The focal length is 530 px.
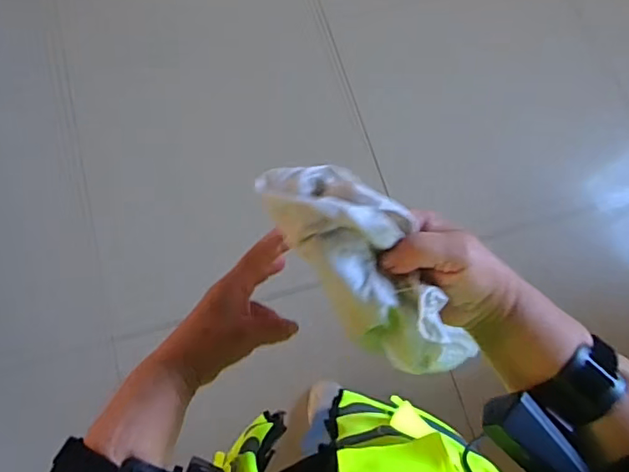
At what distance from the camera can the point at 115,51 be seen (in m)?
1.57

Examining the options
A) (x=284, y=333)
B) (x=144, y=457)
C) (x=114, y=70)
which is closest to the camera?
(x=144, y=457)

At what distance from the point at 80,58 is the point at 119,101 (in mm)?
158

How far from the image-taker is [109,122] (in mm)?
1621

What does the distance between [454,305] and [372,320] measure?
5.8cm

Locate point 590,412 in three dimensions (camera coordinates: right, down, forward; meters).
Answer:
(0.177, 0.113, 0.340)

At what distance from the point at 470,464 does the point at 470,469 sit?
15mm

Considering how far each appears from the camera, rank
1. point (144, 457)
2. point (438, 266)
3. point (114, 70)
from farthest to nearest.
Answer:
point (114, 70) → point (144, 457) → point (438, 266)

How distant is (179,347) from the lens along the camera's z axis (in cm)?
39.3

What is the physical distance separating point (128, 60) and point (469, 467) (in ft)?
4.95

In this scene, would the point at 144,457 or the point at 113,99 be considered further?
the point at 113,99

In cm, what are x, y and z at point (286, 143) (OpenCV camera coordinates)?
(-9.1, -29.6, 169.3)

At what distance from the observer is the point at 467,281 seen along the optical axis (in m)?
0.33

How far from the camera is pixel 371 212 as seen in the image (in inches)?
12.63

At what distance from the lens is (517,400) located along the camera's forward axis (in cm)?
33.5

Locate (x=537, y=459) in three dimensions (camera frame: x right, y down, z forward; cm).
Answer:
(14.1, 14.2, 33.6)

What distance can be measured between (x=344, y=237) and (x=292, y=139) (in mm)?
1368

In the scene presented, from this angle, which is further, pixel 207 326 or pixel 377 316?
pixel 207 326

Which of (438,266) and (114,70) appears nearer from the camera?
(438,266)

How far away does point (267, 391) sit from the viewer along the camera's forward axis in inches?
51.04

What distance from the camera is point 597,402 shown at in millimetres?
338

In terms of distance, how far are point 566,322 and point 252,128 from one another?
145.8 centimetres

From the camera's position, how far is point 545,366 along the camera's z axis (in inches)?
13.52
